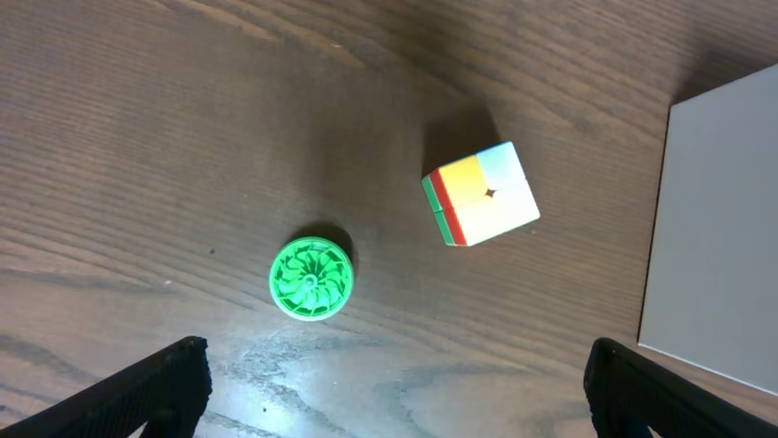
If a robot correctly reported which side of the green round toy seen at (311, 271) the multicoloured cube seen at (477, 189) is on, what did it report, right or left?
Right.
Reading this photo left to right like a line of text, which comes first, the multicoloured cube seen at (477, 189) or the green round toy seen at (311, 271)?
The green round toy.
